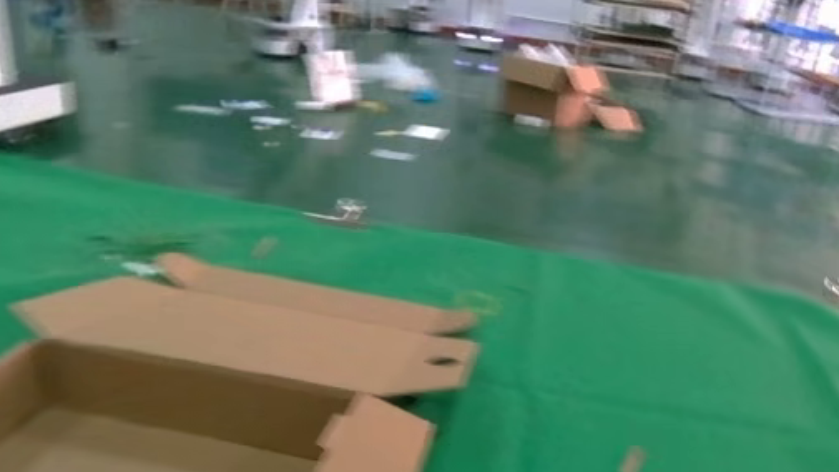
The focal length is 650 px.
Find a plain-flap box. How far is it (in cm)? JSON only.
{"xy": [195, 275], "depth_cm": 61.3}
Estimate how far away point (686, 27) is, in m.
5.345
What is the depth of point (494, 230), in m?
2.652
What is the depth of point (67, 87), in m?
2.855
